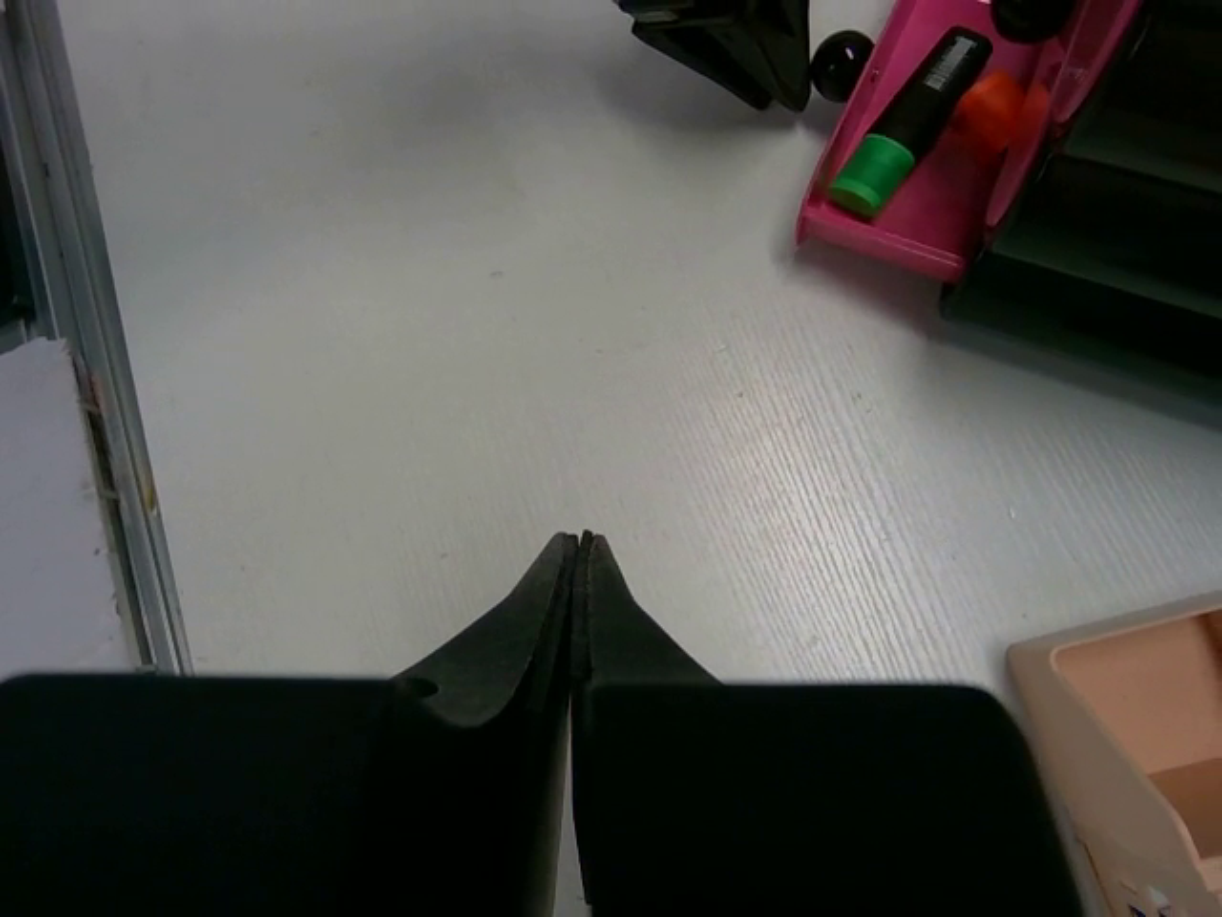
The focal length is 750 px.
In the real world, the longest dimension of the green cap located at [875, 170] is about 3.8 cm.
The physical width of the green cap located at [875, 170] comes out to 2.4 cm.
